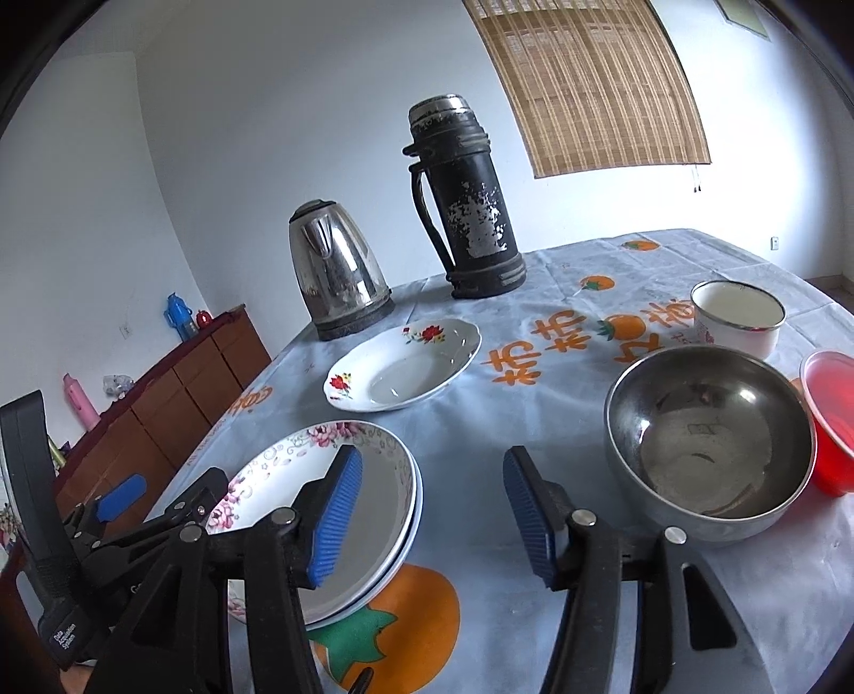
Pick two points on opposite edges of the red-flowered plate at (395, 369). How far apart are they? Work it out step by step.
Actual span ≈ 17.5 cm
Opposite edges: (326, 396), (480, 335)
Span in the image = sqrt((480 - 326)^2 + (396 - 335)^2) = 166 px
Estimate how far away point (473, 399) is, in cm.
29.8
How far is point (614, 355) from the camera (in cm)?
28.0
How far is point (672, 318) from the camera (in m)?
0.29
